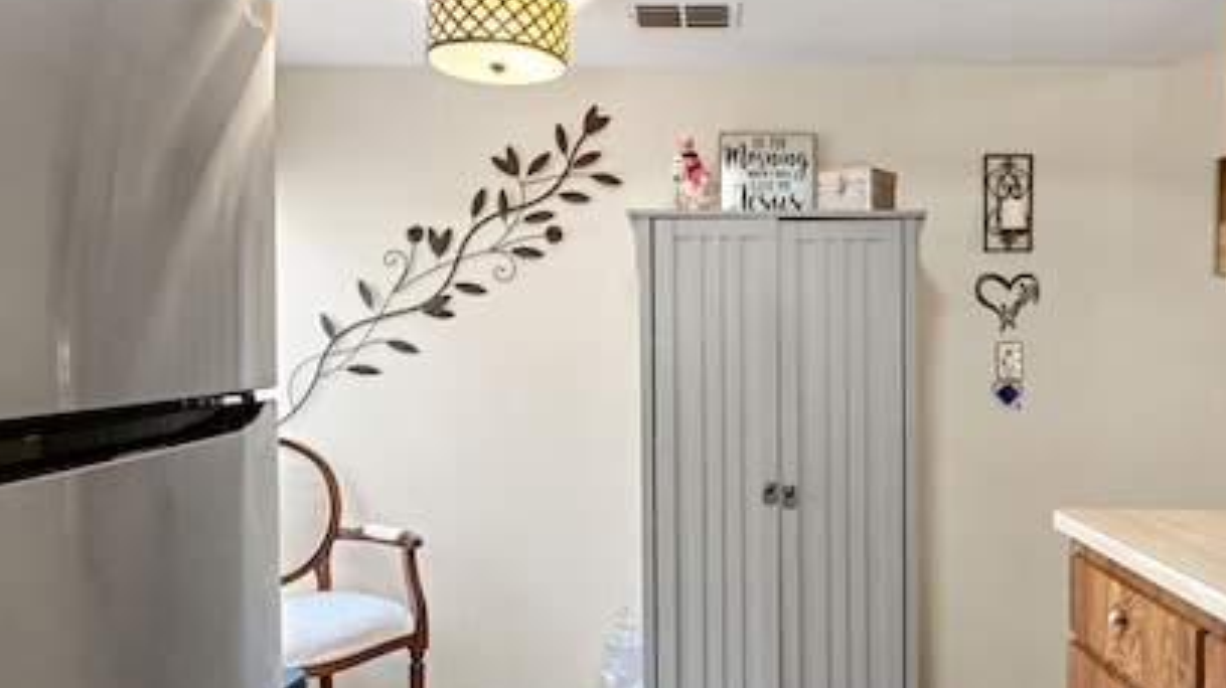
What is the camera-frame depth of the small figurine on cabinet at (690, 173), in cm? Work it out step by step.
Edge pixels: (690, 137), (693, 210)
Real span across the view ≈ 23.3 cm
Span in the image = sqrt((693 - 690)^2 + (210 - 137)^2) = 73 px
Focal length ≈ 900 px
Distance = focal length * real span / span in the image = 900 * 23.3 / 73 = 287.3 cm
